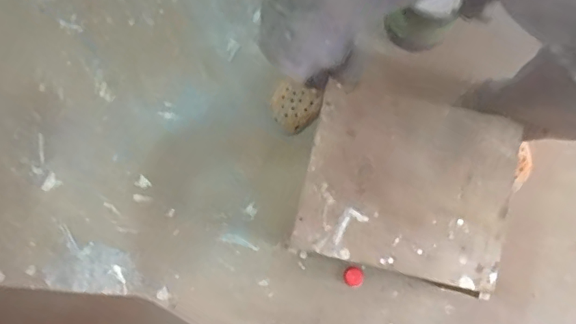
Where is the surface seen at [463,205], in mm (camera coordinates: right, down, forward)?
(298, 74, 843)

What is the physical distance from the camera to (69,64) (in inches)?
49.71

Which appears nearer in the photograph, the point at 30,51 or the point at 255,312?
the point at 255,312

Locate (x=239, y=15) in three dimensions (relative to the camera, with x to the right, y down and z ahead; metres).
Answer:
(-0.125, -0.379, 1.279)

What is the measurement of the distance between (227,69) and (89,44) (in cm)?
36.6

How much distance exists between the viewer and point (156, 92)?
4.059ft

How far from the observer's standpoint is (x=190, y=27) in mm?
1278

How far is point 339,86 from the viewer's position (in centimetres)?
89.7

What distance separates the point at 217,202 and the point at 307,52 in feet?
1.82

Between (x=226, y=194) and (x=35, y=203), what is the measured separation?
469 mm

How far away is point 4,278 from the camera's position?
3.786 ft

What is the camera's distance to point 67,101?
1.23 metres

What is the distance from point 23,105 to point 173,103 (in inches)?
14.74

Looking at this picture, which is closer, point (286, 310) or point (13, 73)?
point (286, 310)

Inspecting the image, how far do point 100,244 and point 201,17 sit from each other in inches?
24.44

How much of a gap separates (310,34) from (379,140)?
0.844 feet

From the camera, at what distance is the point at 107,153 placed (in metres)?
1.21

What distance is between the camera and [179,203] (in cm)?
118.3

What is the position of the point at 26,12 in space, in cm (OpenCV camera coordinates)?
(-68.6, -39.3, 129.7)

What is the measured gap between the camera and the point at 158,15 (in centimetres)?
128.4
